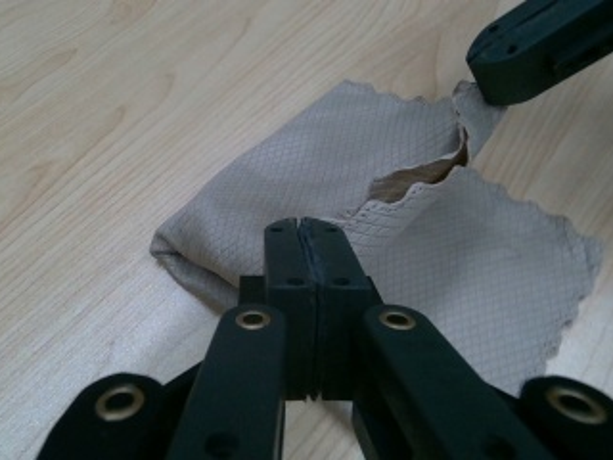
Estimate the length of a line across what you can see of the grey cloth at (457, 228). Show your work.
Real size: about 15.7 cm
Edges: (233, 164), (597, 269)
Apparent size = sqrt((597 - 233)^2 + (269 - 164)^2) = 379 px
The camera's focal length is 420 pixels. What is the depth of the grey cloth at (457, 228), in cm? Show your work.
Depth = focal length * real size / apparent size = 420 * 15.7 / 379 = 17.4 cm
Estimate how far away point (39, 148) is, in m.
0.203
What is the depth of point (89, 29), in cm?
24.7
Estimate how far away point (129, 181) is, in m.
0.192
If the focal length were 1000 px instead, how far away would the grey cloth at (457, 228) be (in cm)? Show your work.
Depth = focal length * real size / apparent size = 1000 * 15.7 / 379 = 41.4 cm
